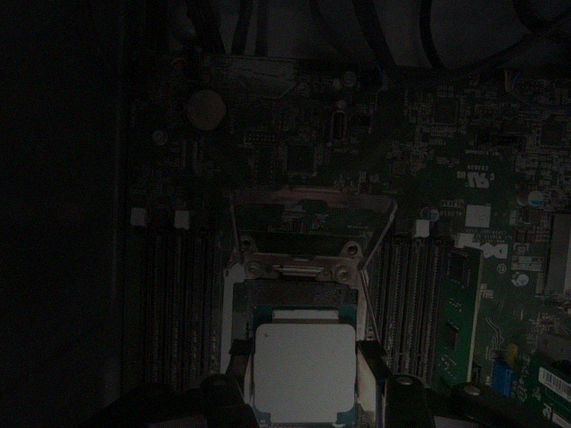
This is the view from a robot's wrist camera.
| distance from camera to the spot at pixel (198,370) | 0.19 meters |
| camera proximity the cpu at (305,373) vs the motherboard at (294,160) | The cpu |
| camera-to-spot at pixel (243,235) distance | 0.19 meters |
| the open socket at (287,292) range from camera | 0.18 meters |
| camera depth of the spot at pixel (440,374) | 0.18 meters |
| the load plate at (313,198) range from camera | 0.18 meters |
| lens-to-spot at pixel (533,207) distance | 0.19 meters |
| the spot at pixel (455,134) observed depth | 0.19 meters |
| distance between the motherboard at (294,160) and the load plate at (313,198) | 0.02 meters |
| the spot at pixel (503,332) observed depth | 0.19 meters |
